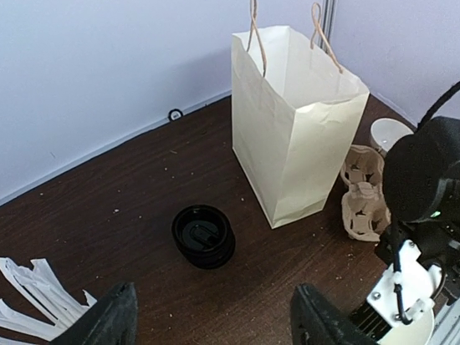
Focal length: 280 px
[request] how wide would u say the black lid is
No need to be exact. Say it as you would aloud.
[reply] Nine centimetres
[request] Estimate depth: the black lid. No need to be exact. Say it as you would aloud.
[reply] Forty-three centimetres
[request] Which lies at the greater depth: the bag or the small white bowl seen at (386,131)?
[reply] The small white bowl
